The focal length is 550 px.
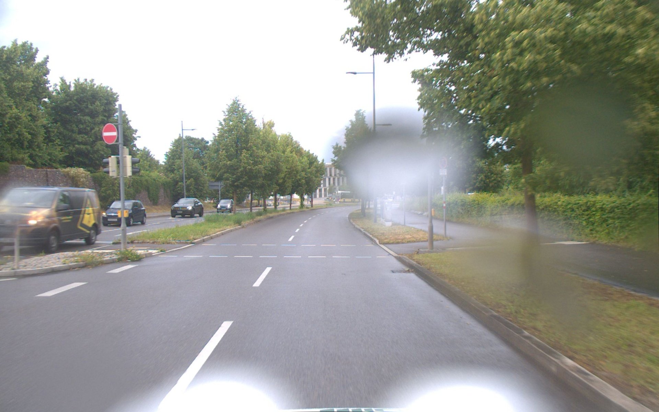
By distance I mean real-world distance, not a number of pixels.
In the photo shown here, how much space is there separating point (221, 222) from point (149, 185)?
32.9 meters

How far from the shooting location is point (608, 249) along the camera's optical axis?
14.4 m

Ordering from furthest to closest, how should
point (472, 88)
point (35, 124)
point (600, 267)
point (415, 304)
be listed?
point (35, 124) > point (600, 267) > point (415, 304) > point (472, 88)

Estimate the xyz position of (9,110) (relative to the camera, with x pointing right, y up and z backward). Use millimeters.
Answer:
(-21508, 5808, -36625)

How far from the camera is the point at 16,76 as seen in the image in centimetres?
4384

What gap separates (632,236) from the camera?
49.5ft

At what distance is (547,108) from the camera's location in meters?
6.62

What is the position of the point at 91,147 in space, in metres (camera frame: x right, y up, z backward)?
(-22.78, 4.91, -51.79)

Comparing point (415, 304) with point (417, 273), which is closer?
point (415, 304)

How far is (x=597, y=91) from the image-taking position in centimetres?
683

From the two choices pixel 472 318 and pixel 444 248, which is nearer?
pixel 472 318

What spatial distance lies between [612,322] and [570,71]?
3036 millimetres

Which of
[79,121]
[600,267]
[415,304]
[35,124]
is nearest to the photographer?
[415,304]

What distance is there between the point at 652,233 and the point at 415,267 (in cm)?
679

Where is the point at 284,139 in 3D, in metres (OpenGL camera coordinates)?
(-5.00, 5.96, -54.79)

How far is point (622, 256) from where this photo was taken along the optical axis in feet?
42.6

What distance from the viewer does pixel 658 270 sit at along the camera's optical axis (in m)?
10.6

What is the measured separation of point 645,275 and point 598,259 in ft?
8.97

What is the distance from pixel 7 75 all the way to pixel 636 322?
47.6m

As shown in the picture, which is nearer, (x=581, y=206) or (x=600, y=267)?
(x=600, y=267)

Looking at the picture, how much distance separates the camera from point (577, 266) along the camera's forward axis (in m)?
11.3

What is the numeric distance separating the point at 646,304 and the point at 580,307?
820 millimetres

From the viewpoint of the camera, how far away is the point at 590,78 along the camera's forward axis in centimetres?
690
